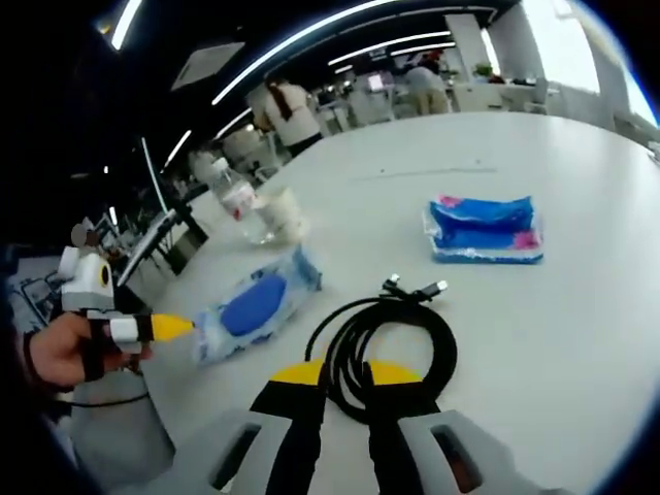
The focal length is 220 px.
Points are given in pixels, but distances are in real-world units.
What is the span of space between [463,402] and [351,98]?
3713 millimetres

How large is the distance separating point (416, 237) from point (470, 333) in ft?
0.44

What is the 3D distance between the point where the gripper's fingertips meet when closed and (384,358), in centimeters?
5.1

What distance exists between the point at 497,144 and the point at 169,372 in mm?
773

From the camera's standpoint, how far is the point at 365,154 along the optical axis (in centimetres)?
55.4

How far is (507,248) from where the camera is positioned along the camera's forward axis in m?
0.17

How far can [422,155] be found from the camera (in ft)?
1.37

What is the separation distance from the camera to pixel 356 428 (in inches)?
4.93

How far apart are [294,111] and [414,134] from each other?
156.1cm

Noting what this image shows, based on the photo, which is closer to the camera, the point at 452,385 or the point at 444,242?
the point at 452,385

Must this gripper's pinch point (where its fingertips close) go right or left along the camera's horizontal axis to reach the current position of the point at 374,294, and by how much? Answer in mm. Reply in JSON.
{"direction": "right", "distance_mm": 24}

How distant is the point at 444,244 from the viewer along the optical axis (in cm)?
20.8

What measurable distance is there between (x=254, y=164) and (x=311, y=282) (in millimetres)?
4260

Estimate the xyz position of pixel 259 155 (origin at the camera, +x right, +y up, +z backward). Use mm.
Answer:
(-1536, 1957, -3693)

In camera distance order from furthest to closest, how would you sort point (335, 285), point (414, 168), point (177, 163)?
point (177, 163) > point (414, 168) > point (335, 285)

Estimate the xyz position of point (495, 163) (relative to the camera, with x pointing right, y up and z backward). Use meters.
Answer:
(0.284, 0.169, -0.294)

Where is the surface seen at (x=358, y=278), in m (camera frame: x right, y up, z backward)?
(0.021, -0.024, -0.236)

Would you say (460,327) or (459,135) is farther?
(459,135)

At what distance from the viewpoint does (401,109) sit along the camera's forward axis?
2.23 meters

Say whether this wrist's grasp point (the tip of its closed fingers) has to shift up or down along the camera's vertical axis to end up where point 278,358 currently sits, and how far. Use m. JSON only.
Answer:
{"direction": "down", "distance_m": 0.048}

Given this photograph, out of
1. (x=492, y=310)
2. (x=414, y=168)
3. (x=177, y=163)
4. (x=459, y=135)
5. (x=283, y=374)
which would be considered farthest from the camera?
(x=177, y=163)

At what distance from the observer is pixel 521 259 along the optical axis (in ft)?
0.52

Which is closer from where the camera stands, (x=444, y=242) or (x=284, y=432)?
(x=284, y=432)

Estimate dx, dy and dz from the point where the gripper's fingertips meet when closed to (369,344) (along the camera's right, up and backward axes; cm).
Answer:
(1.5, -2.1, -4.8)

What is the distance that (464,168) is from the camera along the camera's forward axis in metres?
0.32

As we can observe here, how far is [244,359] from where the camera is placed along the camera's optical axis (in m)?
0.21

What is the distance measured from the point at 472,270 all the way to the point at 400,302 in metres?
0.08
